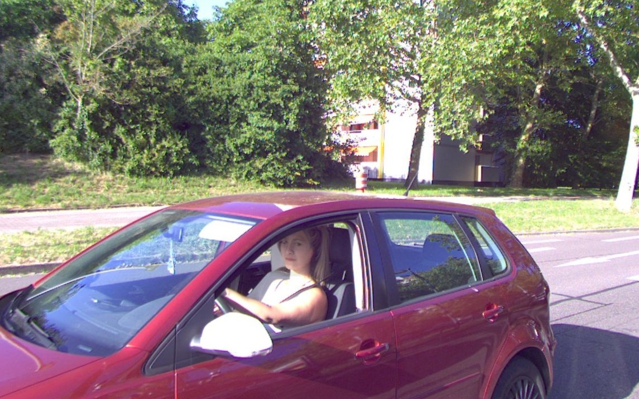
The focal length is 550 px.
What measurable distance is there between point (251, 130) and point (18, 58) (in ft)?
27.9

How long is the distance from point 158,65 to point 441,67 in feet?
34.8

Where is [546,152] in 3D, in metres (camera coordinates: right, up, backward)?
(15.60, 3.12, -38.23)

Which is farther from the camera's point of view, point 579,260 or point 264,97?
point 264,97

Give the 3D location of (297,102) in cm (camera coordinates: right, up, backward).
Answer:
(-91, 387, -2270)

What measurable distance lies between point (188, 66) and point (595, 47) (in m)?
20.0

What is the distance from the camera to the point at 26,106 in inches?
752

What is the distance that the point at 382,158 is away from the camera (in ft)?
158

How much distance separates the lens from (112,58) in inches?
790

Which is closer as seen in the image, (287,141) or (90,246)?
(90,246)

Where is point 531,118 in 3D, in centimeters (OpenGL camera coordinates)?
(1358, 498, -3551)

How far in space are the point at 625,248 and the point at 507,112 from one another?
30.1 meters

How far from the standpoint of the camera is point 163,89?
21.5 m

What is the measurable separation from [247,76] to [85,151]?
7113mm

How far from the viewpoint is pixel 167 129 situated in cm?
2086

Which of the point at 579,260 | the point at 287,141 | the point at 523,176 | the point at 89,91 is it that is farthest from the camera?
the point at 523,176

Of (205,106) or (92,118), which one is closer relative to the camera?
(92,118)

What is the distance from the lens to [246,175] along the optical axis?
72.5 ft

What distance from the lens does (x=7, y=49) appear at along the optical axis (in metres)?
20.6

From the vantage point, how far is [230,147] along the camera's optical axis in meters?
22.0

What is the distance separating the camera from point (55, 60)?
66.6ft

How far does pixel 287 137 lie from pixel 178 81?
476 centimetres

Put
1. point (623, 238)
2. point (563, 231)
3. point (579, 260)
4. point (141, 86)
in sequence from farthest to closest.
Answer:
point (141, 86) → point (563, 231) → point (623, 238) → point (579, 260)
